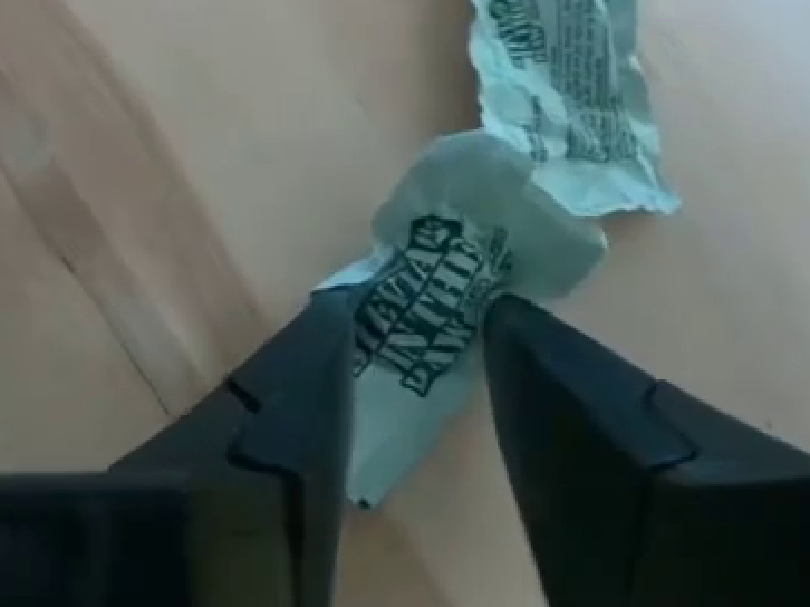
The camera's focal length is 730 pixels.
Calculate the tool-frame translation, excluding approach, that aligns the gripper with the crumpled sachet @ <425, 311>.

left 0.1 inches; up 0.3 inches

